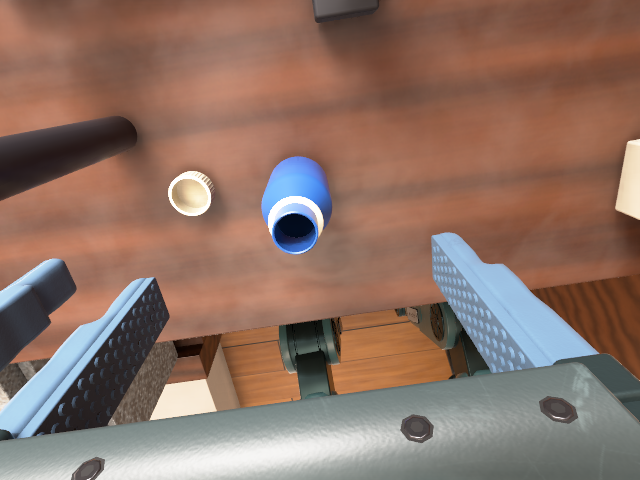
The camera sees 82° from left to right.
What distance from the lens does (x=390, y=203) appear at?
26.2cm

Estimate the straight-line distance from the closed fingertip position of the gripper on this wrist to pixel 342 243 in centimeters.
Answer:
12.5

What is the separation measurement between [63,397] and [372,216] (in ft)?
0.684

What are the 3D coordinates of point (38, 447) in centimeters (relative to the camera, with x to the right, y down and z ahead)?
(-4.7, 3.5, 6.2)

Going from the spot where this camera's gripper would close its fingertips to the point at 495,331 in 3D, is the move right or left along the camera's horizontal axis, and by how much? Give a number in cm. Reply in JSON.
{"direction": "right", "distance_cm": 5.5}

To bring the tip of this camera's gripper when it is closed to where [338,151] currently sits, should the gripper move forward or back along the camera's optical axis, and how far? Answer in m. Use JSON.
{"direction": "forward", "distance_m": 0.095}

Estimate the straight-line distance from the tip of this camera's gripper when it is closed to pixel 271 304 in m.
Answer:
0.148

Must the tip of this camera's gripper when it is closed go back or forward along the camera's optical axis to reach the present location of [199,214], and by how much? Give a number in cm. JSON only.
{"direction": "forward", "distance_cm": 9.6}

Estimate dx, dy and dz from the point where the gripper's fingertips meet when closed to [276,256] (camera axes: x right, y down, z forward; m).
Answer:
(-0.023, -0.003, 0.124)

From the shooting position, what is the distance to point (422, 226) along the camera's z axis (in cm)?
27.0

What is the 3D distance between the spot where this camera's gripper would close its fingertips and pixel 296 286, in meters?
0.137

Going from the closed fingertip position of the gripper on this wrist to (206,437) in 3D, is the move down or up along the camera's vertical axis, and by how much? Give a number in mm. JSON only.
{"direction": "down", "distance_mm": 16}

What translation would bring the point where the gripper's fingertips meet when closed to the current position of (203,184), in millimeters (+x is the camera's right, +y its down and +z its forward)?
(-65, -51, 88)

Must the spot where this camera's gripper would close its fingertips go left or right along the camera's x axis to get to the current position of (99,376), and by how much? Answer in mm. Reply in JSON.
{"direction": "left", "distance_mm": 54}

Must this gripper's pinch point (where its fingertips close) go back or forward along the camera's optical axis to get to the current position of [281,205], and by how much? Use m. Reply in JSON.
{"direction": "forward", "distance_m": 0.030}

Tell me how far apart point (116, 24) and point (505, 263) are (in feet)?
1.001

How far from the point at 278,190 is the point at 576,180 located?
21.3cm

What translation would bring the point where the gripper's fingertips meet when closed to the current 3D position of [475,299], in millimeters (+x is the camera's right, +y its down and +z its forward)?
(55, 2, -45)

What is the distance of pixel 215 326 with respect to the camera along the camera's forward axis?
0.299 metres

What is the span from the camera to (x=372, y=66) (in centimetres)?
22.7
